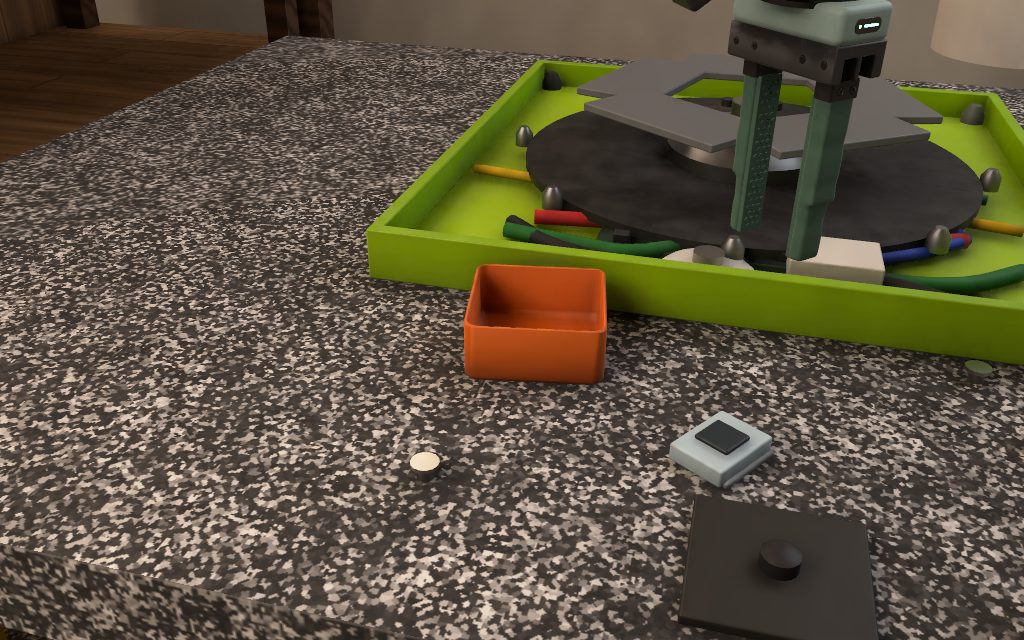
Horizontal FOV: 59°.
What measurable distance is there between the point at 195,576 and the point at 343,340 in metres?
0.27

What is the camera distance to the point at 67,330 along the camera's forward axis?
77.4 cm

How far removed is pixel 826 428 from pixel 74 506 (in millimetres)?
519

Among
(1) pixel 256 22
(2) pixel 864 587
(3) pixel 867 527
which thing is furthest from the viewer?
(1) pixel 256 22

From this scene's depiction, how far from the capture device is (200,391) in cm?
69.5

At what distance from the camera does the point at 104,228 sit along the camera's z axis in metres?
0.96

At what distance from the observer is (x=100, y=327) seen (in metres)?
0.78

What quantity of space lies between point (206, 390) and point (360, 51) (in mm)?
1116

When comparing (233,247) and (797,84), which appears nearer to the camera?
(233,247)

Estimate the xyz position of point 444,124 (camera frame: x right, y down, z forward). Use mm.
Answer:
(-96, -279, 1287)

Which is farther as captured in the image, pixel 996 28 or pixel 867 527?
pixel 996 28

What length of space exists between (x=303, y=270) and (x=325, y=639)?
0.44m

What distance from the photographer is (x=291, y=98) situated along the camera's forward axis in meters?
1.39

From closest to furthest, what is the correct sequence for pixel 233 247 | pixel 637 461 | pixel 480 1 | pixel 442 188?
1. pixel 637 461
2. pixel 233 247
3. pixel 442 188
4. pixel 480 1

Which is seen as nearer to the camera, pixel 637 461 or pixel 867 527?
pixel 867 527

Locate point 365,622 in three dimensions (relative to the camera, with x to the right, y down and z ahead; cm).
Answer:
(-8.1, 16.7, 50.0)

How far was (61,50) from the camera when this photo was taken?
87.34 inches

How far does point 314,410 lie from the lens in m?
0.68

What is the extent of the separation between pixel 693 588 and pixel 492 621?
116 millimetres

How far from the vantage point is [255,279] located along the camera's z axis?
2.823 feet

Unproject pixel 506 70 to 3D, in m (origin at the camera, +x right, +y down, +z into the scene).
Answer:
(-0.009, -0.430, 1.556)

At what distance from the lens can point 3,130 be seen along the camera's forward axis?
1.67 meters

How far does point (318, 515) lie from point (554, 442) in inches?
6.78
